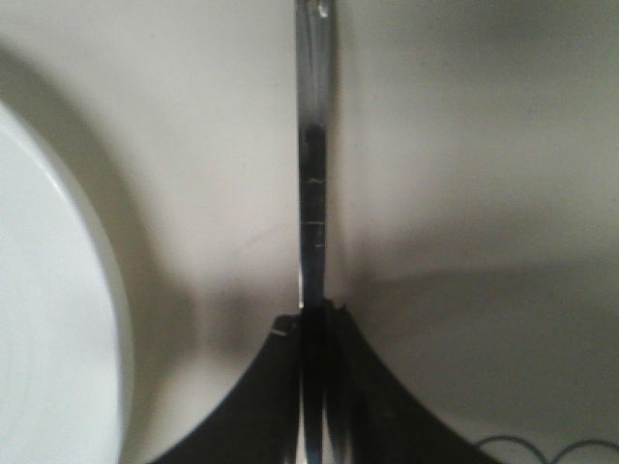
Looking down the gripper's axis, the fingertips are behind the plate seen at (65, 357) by 20 mm.
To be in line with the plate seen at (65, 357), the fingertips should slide 74 mm to the left.
